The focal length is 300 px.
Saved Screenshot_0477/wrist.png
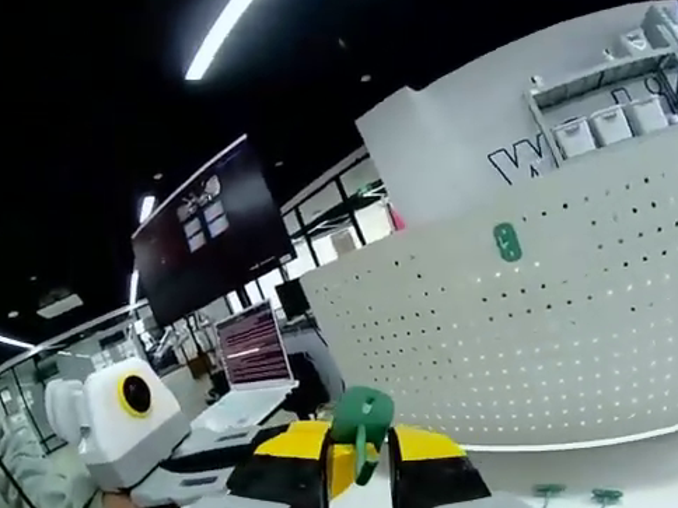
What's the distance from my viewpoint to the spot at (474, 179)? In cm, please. The spot at (474, 179) sits about 251cm away.
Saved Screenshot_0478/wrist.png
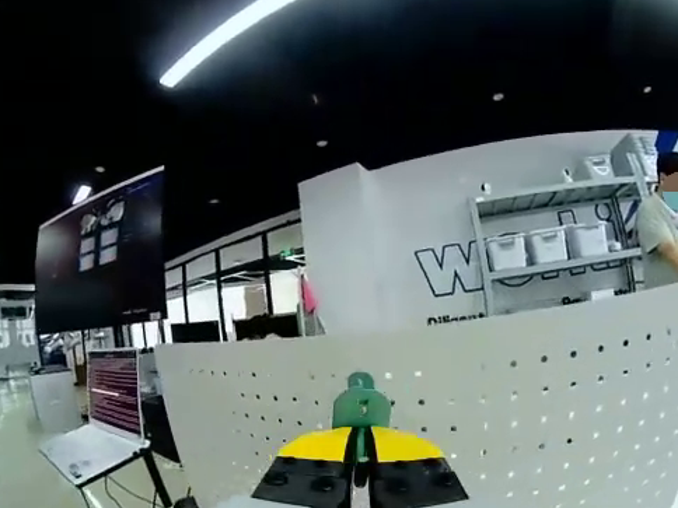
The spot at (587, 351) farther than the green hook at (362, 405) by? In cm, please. Around 5cm, I think.
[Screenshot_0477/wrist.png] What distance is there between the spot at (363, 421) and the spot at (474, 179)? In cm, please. ~281cm
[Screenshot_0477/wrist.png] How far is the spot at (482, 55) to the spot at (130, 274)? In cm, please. They're about 569cm apart.
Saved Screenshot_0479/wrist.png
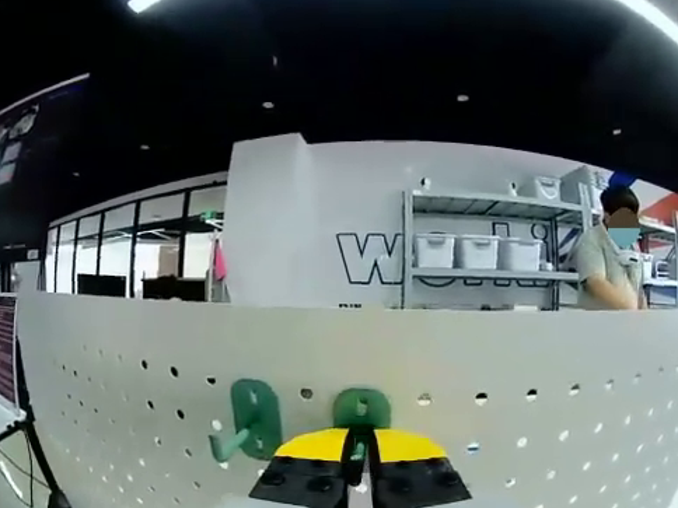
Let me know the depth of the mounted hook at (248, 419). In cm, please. Its depth is about 12cm.
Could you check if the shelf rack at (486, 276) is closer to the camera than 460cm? Yes.
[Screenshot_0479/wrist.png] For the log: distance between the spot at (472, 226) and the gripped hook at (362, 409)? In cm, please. It comes to 268cm.
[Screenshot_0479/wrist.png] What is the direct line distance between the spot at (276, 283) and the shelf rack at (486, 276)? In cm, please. I get 169cm.
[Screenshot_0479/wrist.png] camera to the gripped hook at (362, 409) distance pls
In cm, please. Approximately 11cm.
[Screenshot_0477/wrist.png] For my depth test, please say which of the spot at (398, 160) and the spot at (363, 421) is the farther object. I'd go with the spot at (398, 160).
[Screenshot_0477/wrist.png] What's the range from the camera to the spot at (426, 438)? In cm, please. Approximately 9cm.
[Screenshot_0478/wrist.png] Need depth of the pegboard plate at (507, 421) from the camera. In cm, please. 18cm.
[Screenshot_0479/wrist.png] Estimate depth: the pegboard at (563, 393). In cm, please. It's about 10cm away.
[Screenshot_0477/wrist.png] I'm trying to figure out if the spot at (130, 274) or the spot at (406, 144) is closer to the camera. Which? Pretty sure it's the spot at (406, 144).
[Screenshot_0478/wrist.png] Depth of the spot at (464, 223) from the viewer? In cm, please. Approximately 253cm.
